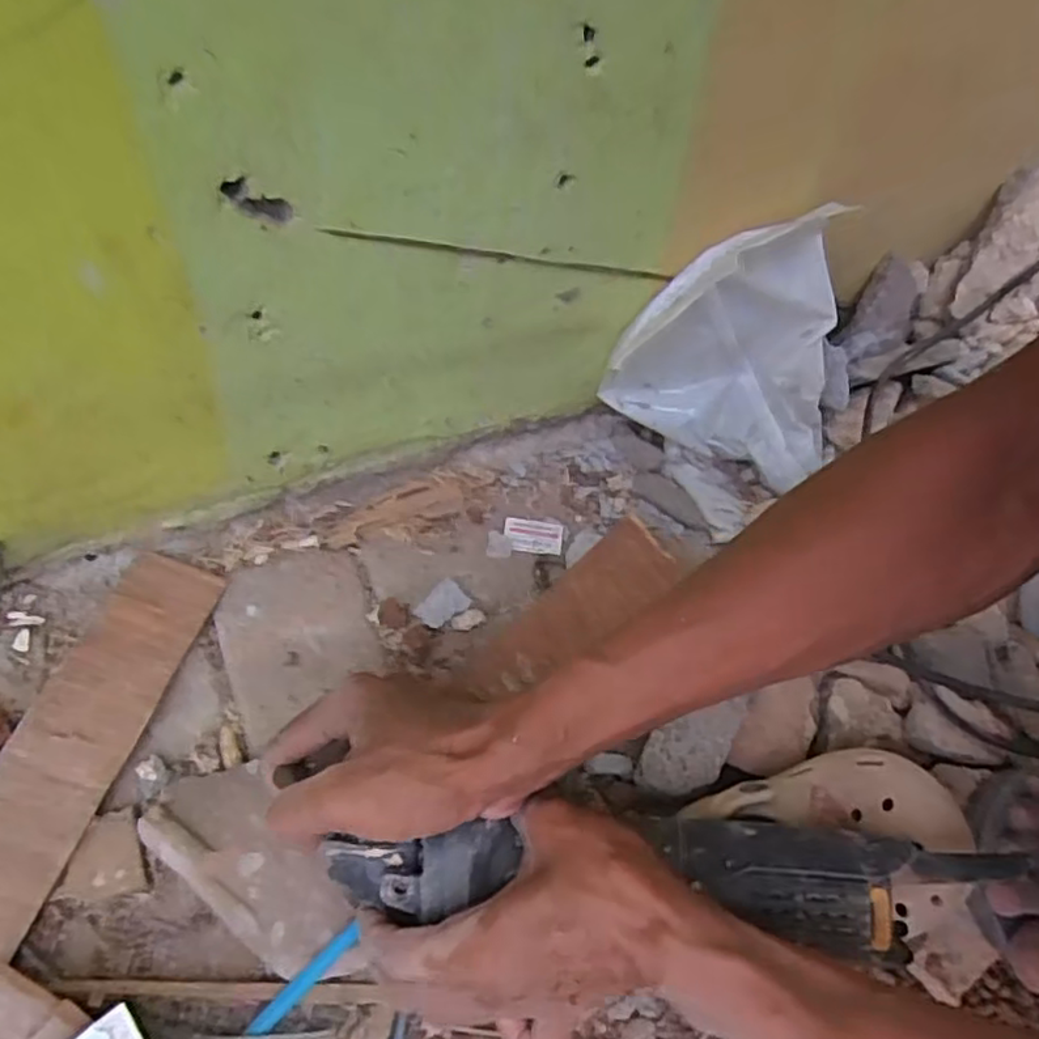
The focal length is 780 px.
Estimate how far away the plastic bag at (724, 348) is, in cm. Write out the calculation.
Endpoints: (783, 223), (783, 493)
True span: about 19.8 cm
Apparent span = 493 - 223 = 270 px
Depth = focal length * true span / apparent span = 780 * 19.8 / 270 = 57.2 cm
